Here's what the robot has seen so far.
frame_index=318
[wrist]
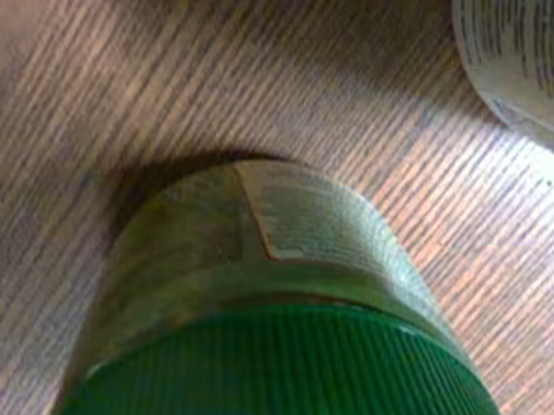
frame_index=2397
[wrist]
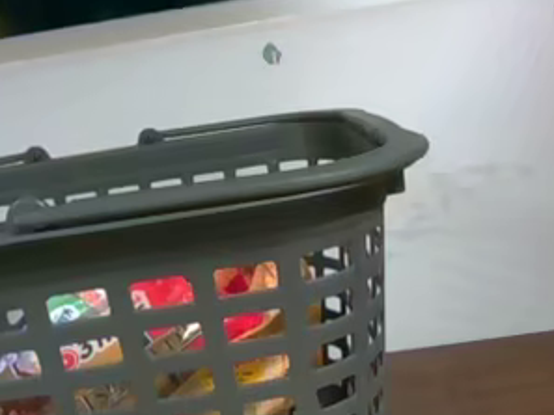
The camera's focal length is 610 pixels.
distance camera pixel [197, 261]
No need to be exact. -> 25 cm from the camera.
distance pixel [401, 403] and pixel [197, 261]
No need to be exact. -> I get 38 cm.
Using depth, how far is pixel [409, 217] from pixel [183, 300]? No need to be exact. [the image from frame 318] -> That's roughly 8 cm.
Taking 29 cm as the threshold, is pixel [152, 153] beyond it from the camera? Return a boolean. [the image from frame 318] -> false
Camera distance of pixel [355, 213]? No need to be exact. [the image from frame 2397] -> Pixel [355, 213] sits about 25 cm away.
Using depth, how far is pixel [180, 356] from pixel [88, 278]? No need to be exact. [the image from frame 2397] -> Looks like 5 cm.
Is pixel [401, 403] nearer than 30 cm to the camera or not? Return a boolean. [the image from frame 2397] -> false
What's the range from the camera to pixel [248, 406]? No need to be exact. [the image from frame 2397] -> About 29 cm.
